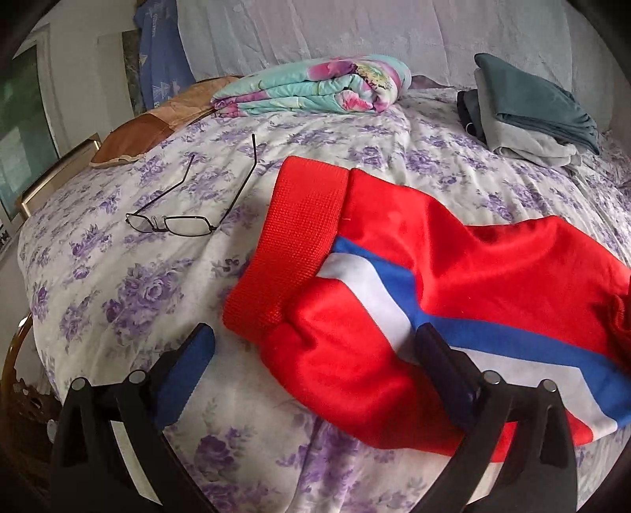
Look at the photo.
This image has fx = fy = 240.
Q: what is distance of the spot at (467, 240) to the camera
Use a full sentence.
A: The spot at (467, 240) lies at roughly 12.7 cm from the camera.
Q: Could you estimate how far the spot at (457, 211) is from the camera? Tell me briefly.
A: The depth at the spot at (457, 211) is 18.4 cm.
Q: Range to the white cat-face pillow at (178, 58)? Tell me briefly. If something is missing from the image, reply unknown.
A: unknown
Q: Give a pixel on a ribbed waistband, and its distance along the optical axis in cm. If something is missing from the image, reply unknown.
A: (299, 233), 10.3 cm
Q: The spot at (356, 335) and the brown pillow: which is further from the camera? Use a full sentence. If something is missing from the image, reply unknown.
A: Of the spot at (356, 335) and the brown pillow, the camera is farther from the brown pillow.
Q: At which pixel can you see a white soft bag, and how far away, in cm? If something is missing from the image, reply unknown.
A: unknown
